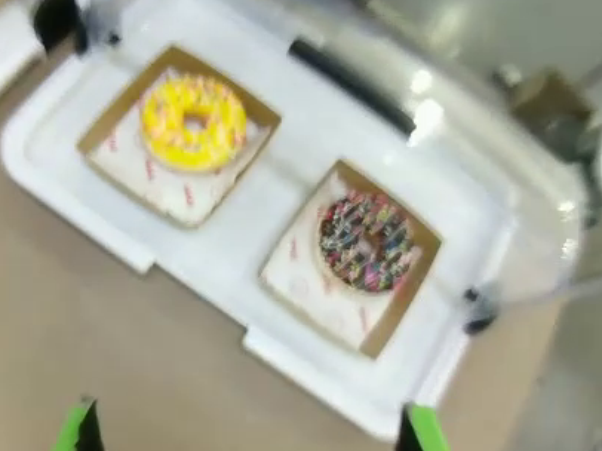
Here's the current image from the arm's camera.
width (the yellow donut)	0.091 metres
spatial distance the cardboard tray near (424, 238) to the yellow donut near (190, 116)	0.245 metres
